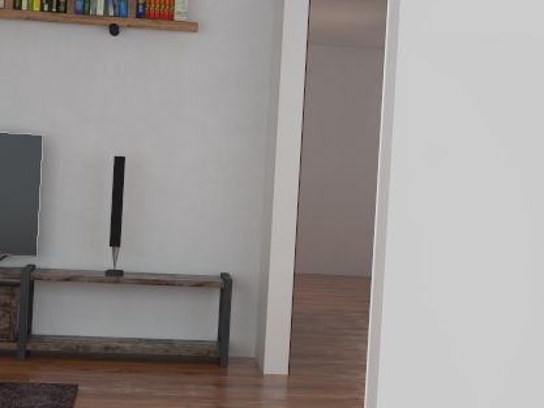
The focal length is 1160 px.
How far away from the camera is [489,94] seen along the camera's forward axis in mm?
2031

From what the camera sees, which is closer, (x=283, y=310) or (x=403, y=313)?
(x=403, y=313)

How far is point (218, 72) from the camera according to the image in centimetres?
694

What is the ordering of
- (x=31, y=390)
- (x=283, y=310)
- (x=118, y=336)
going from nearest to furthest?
1. (x=31, y=390)
2. (x=283, y=310)
3. (x=118, y=336)

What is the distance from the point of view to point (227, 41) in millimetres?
6942

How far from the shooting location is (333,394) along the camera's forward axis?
6020 millimetres

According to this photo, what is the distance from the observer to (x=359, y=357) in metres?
7.23

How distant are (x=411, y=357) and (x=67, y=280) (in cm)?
473

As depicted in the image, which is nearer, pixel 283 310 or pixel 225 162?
pixel 283 310

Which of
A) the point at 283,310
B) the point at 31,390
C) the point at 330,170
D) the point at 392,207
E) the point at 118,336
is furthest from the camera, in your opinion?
the point at 330,170

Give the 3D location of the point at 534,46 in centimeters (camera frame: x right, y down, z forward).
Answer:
(46, -28, 204)

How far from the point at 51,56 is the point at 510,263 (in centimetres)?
518

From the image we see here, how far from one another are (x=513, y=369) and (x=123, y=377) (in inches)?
171

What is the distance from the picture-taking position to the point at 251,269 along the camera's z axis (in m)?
7.01

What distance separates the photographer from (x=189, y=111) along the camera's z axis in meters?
6.94

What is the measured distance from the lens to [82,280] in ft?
21.5

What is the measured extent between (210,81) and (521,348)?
5053 mm

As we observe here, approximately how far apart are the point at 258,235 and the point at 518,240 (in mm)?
4995

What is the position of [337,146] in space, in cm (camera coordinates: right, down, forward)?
(72, -63, 1268)

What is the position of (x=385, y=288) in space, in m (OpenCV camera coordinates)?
(0.20, 0.15, 2.02)

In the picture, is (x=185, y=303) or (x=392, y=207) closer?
(x=392, y=207)

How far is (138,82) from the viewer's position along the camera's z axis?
6.89 metres

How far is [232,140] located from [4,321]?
170cm
